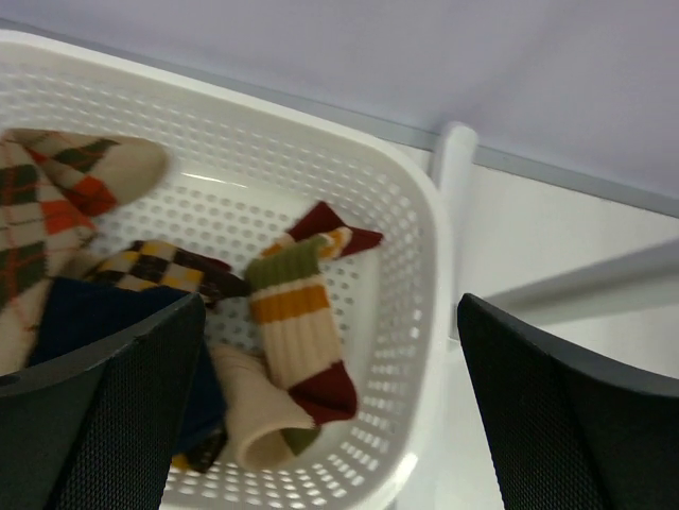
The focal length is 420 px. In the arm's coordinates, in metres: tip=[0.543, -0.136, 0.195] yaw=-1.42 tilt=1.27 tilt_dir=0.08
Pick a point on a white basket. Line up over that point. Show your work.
White basket: at (256, 162)
Going straight down, the gripper lands at: (292, 359)
Offset right in the image ≈ -0.033 m
Offset up in the image ≈ 0.146 m
Image right, in the arm's axes = (cos(yaw), sin(yaw)) = (cos(-1.42), sin(-1.42)) = (0.150, -0.989)
Image up, in the arm's axes = (-sin(yaw), cos(yaw)) = (0.989, 0.150)
Move = offset right × image right + offset up × image up = -0.033 × (0.150, -0.989) + 0.146 × (0.989, 0.150) = (0.139, 0.055) m
Goal = tip + move = (0.543, -0.136) + (0.139, 0.055) = (0.682, -0.081) m
Distance to move = √(0.139² + 0.055²) = 0.149 m
Lined up before the move (within 0.02 m)? 0.149 ≥ 0.02, so no
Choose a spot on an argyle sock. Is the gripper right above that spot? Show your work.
Argyle sock: at (270, 429)
Going straight down, the gripper lands at: (292, 359)
Offset right in the image ≈ -0.013 m
Offset up in the image ≈ -0.040 m
Image right, in the arm's axes = (cos(yaw), sin(yaw)) = (cos(-1.42), sin(-1.42)) = (0.150, -0.989)
Image up, in the arm's axes = (-sin(yaw), cos(yaw)) = (0.989, 0.150)
Move = offset right × image right + offset up × image up = -0.013 × (0.150, -0.989) + (-0.040) × (0.989, 0.150) = (-0.042, 0.007) m
Goal = tip + move = (0.543, -0.136) + (-0.042, 0.007) = (0.501, -0.129) m
Distance to move = √((-0.042)² + 0.007²) = 0.043 m
Lined up (within 0.02 m)? 0.043 ≥ 0.02, so no
